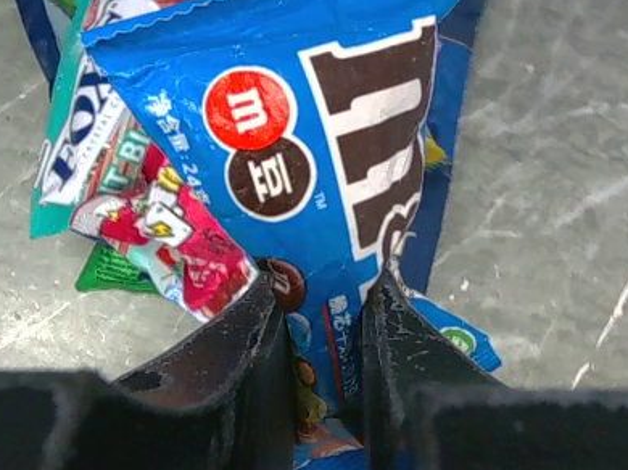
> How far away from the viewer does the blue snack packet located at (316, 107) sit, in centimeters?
Somewhere near 10.5 cm.
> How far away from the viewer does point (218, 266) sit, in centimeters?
Somewhere near 29.0 cm.
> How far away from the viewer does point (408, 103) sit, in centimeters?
Somewhere near 11.0 cm.
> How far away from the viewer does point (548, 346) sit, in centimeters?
Somewhere near 40.0 cm.
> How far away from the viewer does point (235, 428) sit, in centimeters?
Somewhere near 6.8 cm.
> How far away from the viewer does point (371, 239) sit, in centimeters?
Somewhere near 11.7 cm.
